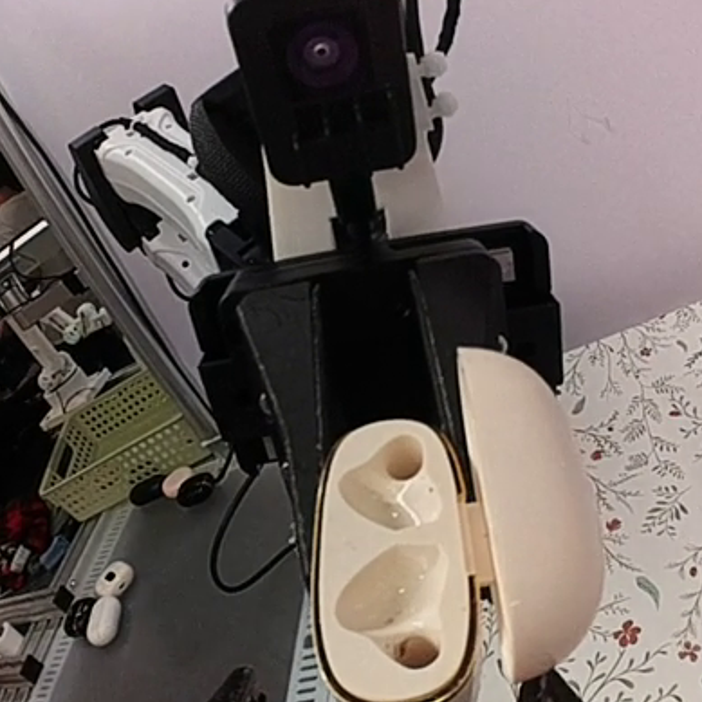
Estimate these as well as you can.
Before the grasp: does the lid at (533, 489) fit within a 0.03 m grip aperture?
Yes.
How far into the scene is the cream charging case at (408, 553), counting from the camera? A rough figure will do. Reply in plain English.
Roughly 0.08 m from the viewpoint.
